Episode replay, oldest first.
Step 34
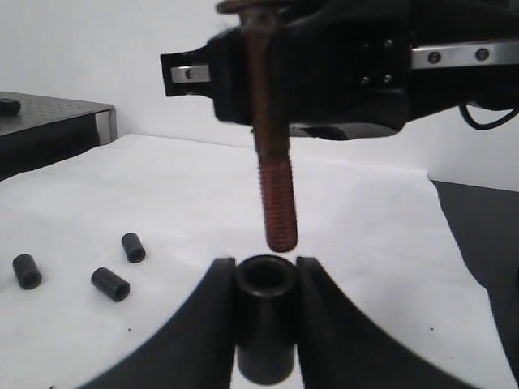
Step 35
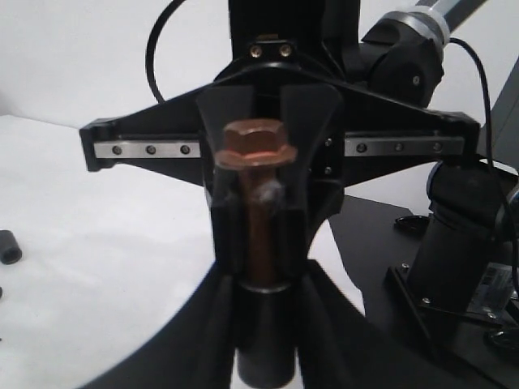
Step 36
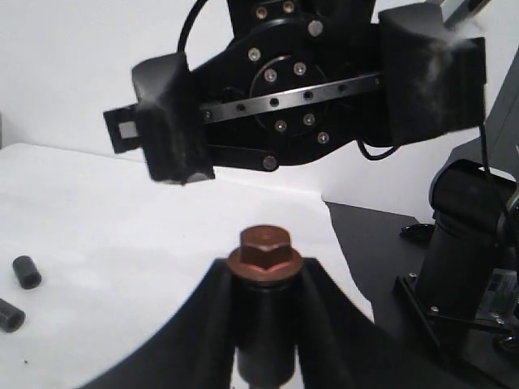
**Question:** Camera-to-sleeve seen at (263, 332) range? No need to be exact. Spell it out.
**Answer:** ten centimetres

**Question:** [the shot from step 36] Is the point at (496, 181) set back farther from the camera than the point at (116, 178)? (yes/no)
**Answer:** no

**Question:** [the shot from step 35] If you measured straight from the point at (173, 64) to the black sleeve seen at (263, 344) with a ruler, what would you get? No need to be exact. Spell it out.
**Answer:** sixty-eight centimetres

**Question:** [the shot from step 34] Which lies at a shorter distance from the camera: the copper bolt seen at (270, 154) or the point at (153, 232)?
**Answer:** the copper bolt seen at (270, 154)

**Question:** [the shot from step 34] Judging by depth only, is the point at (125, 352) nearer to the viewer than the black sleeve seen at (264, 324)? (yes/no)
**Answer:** no

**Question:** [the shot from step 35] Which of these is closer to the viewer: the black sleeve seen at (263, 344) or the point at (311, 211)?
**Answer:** the black sleeve seen at (263, 344)

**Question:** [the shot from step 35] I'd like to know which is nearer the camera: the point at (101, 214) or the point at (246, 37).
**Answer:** the point at (246, 37)

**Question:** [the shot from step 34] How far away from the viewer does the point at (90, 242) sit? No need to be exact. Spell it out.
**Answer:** forty-two centimetres

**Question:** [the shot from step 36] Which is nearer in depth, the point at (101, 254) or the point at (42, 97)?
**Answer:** the point at (101, 254)

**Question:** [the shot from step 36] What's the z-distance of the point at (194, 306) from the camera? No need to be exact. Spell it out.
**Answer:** nine centimetres

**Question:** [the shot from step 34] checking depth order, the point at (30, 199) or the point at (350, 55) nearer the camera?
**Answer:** the point at (350, 55)

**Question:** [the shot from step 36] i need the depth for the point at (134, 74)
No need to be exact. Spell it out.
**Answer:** sixteen centimetres

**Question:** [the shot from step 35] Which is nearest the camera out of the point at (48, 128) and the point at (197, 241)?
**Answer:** the point at (197, 241)

